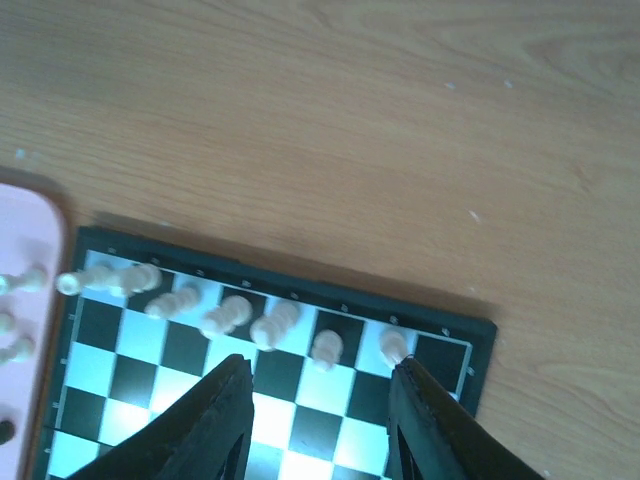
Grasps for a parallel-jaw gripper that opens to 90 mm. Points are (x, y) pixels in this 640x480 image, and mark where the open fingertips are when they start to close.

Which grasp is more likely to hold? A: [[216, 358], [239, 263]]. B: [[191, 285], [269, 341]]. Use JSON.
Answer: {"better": "A", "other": "blocked"}

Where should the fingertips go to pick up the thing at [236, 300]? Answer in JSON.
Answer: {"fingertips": [[219, 338], [239, 286]]}

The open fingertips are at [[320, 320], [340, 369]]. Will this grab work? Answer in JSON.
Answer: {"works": true}

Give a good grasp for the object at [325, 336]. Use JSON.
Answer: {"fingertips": [[314, 375], [339, 315]]}

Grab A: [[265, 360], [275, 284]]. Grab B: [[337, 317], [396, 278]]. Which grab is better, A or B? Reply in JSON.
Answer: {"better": "A", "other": "misses"}

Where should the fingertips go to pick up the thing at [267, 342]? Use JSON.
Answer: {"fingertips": [[259, 305], [297, 339]]}

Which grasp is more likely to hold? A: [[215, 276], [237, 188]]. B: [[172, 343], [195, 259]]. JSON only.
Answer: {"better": "B", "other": "misses"}

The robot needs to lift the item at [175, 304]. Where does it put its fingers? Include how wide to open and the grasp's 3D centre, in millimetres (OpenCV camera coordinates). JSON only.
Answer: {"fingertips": [[172, 275], [193, 328]], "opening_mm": 35, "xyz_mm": [-86, 39, 244]}

